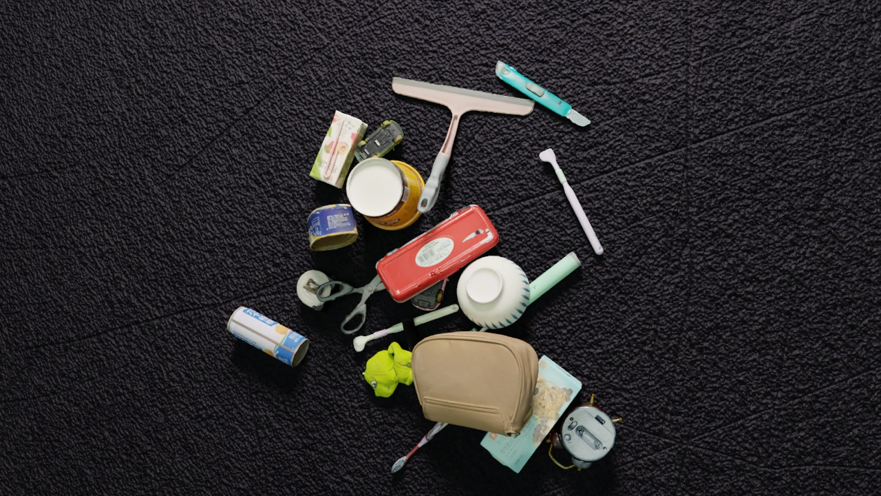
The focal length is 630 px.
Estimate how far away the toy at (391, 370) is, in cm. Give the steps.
Opposite edges: (367, 382), (411, 353)
Real span ~ 8.8 cm
Apparent span = sqrt((411 - 367)**2 + (382 - 353)**2) = 53 px
Distance from the camera = focal length * real span / apparent span = 630 * 8.8 / 53 = 104.6 cm
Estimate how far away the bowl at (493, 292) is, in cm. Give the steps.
Opposite edges: (493, 255), (493, 329)
Real span ~ 11.7 cm
Apparent span = 329 - 255 = 74 px
Distance from the camera = focal length * real span / apparent span = 630 * 11.7 / 74 = 99.6 cm
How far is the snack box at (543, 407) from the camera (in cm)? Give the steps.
Opposite edges: (563, 368), (496, 460)
Real span ~ 17.9 cm
Apparent span = sqrt((563 - 496)**2 + (460 - 368)**2) = 114 px
Distance from the camera = focal length * real span / apparent span = 630 * 17.9 / 114 = 98.9 cm
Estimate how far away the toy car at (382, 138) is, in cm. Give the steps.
Opposite edges: (358, 161), (399, 125)
Real span ~ 9.4 cm
Apparent span = sqrt((399 - 358)**2 + (161 - 125)**2) = 55 px
Distance from the camera = focal length * real span / apparent span = 630 * 9.4 / 55 = 107.7 cm
